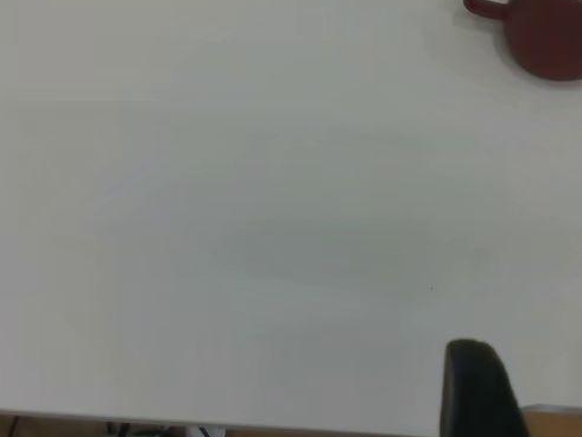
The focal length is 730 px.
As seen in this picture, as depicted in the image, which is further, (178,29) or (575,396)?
(178,29)

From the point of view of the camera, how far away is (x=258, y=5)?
0.58 m

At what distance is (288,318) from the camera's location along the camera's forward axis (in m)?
0.47

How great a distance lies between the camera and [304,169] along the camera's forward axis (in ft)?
1.69

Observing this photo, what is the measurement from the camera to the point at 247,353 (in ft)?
1.51

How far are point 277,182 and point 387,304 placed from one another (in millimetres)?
117

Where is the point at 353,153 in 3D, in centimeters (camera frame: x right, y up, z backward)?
(4.5, 4.6, -51.9)

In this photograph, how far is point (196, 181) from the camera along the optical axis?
1.685 feet

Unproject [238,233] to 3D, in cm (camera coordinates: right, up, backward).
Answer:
(-3.6, -1.0, -49.6)

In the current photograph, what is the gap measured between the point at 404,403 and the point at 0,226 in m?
0.29

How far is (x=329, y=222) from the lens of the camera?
497 mm

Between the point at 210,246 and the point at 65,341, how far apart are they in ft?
0.35

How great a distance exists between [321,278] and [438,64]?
19.4 centimetres

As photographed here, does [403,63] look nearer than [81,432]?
Yes

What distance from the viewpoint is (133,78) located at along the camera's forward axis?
551mm

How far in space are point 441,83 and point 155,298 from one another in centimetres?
26.0

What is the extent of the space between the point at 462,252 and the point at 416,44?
17.4 cm

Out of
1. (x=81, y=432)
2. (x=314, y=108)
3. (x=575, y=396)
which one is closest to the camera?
(x=575, y=396)

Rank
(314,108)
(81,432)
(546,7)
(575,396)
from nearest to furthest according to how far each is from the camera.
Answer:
(575,396)
(546,7)
(314,108)
(81,432)

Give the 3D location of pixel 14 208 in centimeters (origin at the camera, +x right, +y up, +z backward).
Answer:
(-18.7, 0.7, -50.9)

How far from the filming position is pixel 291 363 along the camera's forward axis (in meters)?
0.46

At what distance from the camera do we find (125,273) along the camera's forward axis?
48.7cm

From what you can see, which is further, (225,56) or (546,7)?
(225,56)
